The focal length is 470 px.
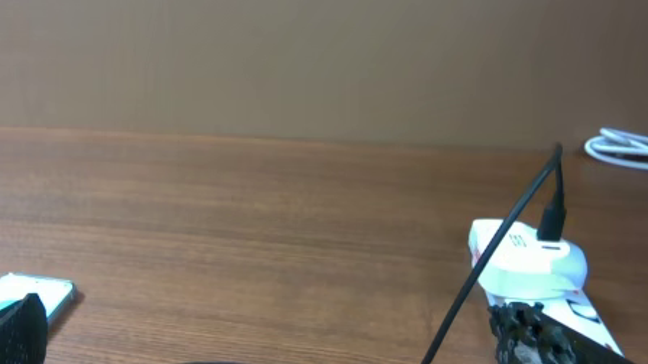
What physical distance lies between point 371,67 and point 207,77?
0.215 metres

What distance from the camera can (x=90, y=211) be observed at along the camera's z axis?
0.460 meters

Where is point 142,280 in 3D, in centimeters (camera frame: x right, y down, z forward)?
(-14.9, 8.1, 37.6)

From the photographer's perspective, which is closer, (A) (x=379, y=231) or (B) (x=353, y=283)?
(B) (x=353, y=283)

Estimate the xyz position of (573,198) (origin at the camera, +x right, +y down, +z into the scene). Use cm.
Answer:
(26.5, 1.7, 53.3)

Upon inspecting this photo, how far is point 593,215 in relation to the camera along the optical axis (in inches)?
19.90

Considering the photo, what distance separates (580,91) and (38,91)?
72.5 centimetres

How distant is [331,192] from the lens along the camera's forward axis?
0.520 meters

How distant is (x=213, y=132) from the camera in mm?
646

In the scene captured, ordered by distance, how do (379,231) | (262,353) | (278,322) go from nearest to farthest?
(262,353)
(278,322)
(379,231)

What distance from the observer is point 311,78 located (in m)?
0.608

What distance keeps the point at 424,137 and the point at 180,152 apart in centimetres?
32.5

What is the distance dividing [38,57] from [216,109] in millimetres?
258

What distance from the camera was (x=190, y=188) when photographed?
513 mm

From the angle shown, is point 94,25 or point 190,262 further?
point 94,25

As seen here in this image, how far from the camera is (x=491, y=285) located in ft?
1.161

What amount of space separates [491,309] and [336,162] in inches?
10.56

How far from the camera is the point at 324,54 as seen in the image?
1.941 ft

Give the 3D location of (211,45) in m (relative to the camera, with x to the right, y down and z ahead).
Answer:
(-0.146, -0.177, 0.588)

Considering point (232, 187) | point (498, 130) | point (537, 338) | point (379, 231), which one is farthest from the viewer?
point (498, 130)

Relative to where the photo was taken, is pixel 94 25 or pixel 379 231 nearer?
pixel 379 231

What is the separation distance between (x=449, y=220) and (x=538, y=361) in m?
0.406

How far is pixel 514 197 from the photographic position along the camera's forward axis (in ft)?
1.740
